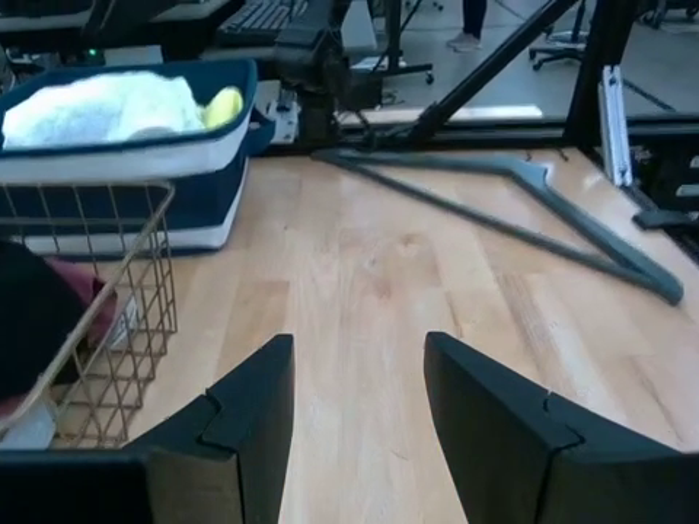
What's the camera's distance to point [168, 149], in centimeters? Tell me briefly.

Point [168, 149] has a depth from the camera of 38.4 cm.

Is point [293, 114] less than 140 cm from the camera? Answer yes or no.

Yes

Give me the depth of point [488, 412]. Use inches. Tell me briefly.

From where the picture was taken, point [488, 412] is about 3.0 in away.

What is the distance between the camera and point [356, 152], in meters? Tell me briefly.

The distance from the camera to point [356, 152] is 0.653 m.

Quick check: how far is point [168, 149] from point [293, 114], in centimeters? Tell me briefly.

Going straight from point [168, 149] to point [293, 114] covers 35.4 cm.

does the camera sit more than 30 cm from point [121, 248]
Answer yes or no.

Yes

